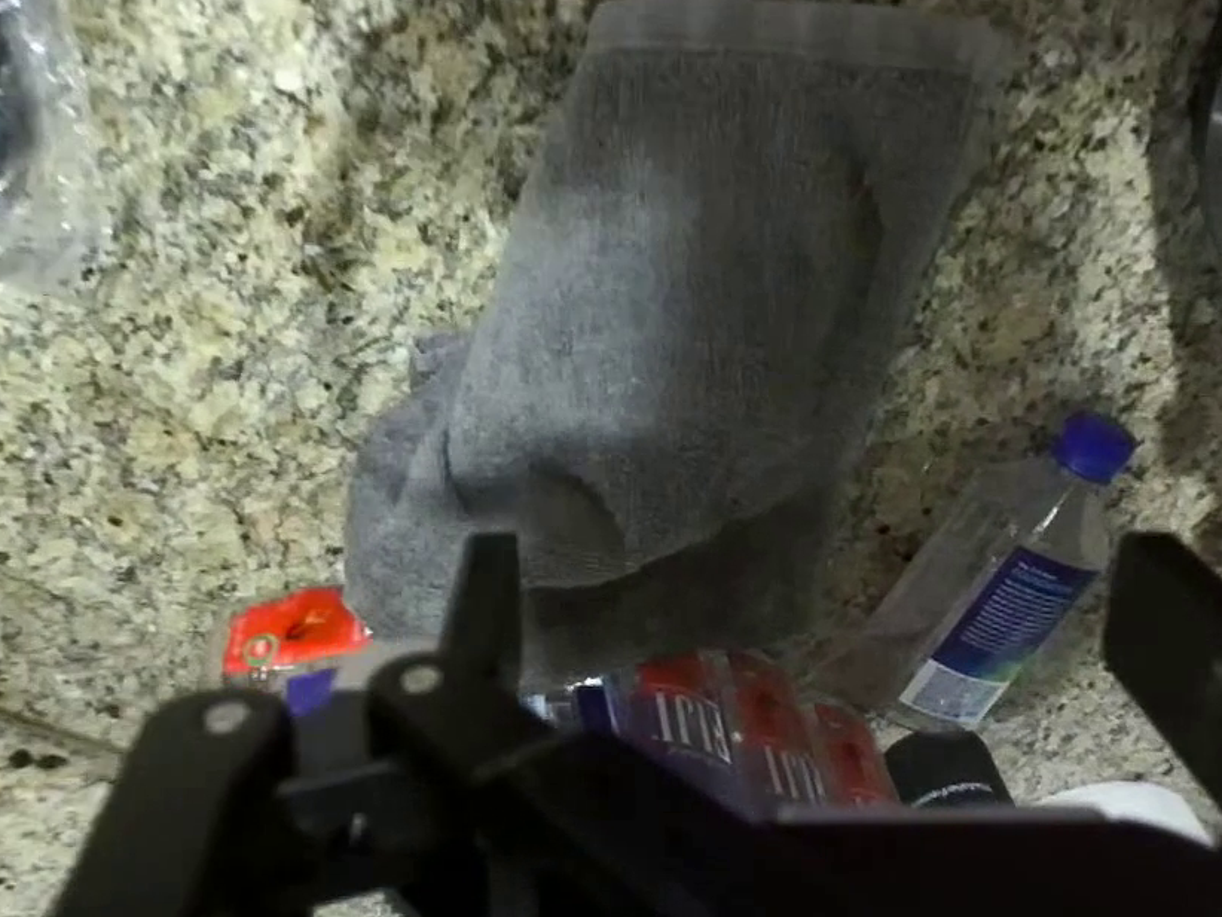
**Question:** Direction check: does moving the grey towel located at (686, 287) to the blue cap located at (1096, 448) mean going left or right in the image?
**Answer:** right

**Question:** If the robot picked up the red packet, would it need to carry it left or right to reach the blue cap located at (1096, 448)?
**Answer:** right

**Question:** Assuming the grey towel located at (686, 287) stays put, should the blue cap located at (1096, 448) be carried down or up in the picture to reach it?
**Answer:** up

**Question:** When the blue cap located at (1096, 448) is moved to the red packet, is the motion up or down in the image?
**Answer:** down

